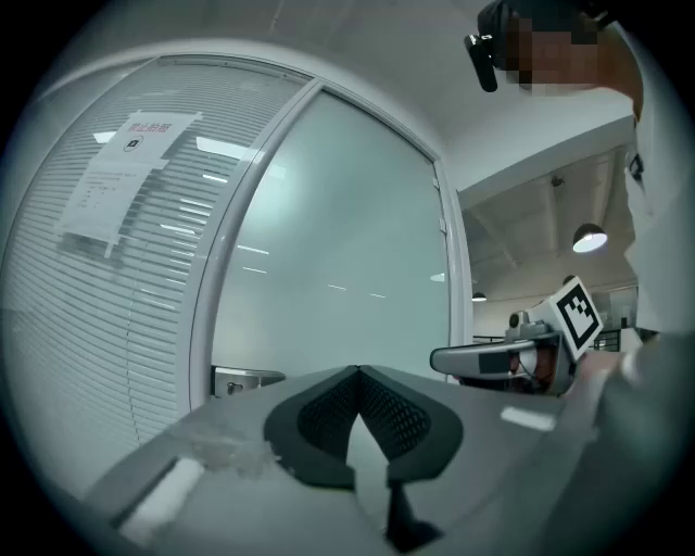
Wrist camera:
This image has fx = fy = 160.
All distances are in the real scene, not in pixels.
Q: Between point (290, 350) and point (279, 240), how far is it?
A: 27.5 centimetres
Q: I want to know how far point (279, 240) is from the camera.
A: 39.1 centimetres
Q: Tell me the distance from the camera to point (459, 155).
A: 84.4 centimetres
